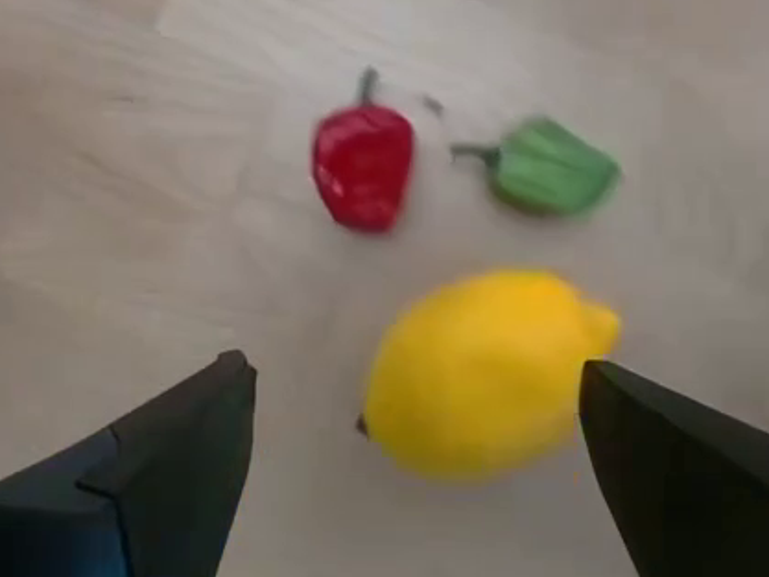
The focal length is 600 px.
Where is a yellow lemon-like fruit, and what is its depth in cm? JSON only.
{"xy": [484, 371], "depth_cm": 14.4}
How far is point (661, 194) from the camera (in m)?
0.179
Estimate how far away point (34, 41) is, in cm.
19.4
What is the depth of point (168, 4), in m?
0.189
